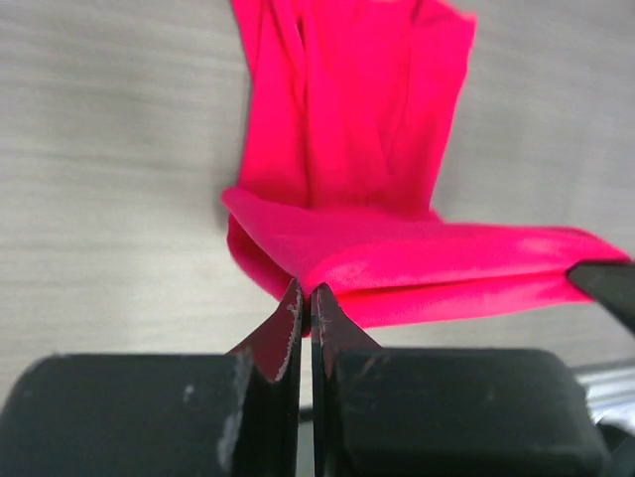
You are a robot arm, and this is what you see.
| the point at (x=491, y=59)/the point at (x=327, y=145) farther from lens | The point at (x=491, y=59) |
| the point at (x=182, y=318)/the point at (x=582, y=175) farther from lens | The point at (x=582, y=175) |
| the point at (x=110, y=196)/the point at (x=539, y=61) farther from lens | The point at (x=539, y=61) |
| camera-to-point at (x=575, y=317) distance | 54.8 cm |
| measured distance the point at (x=582, y=175) to the point at (x=539, y=61) | 16.1 cm |
| straight-line distance the point at (x=575, y=317) to the point at (x=182, y=318) | 53.0 cm |
